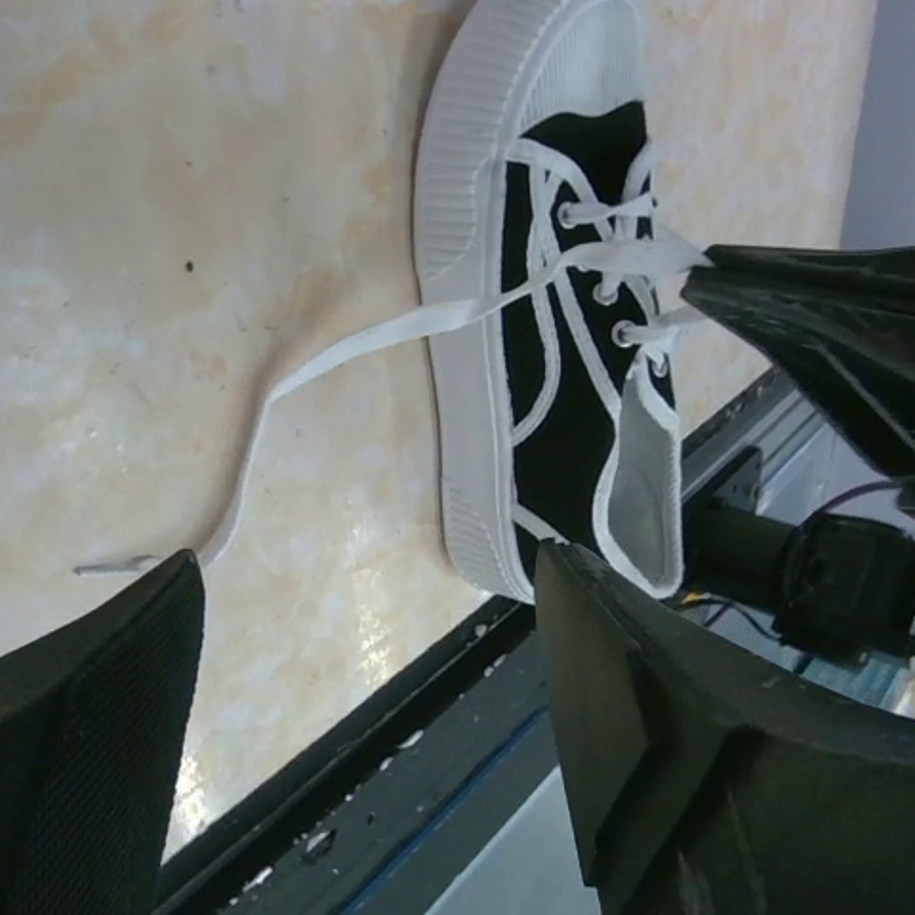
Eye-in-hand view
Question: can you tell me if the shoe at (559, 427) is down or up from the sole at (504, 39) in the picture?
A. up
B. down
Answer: B

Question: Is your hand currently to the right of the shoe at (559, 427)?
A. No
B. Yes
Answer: A

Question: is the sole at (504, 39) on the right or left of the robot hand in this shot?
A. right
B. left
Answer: A

